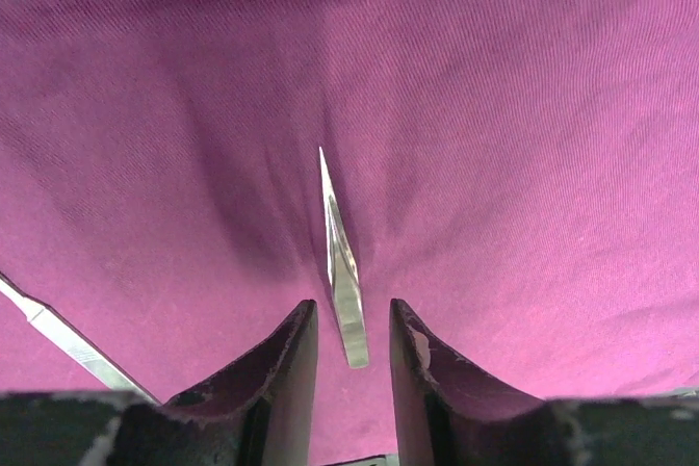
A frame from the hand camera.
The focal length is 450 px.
Query: If the gripper moves 0.93 inches in the direction it points, is it still short of the slim tweezers at pixel (341, 260), or not?
Result: no
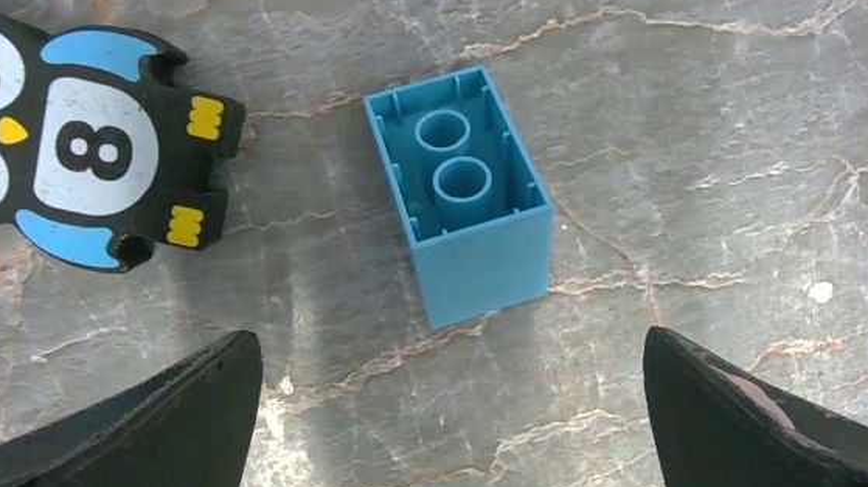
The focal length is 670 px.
Query: If the gripper moves 0.7 inches in the direction it points, is it still short of the small blue block at pixel (461, 194), or not?
Result: yes
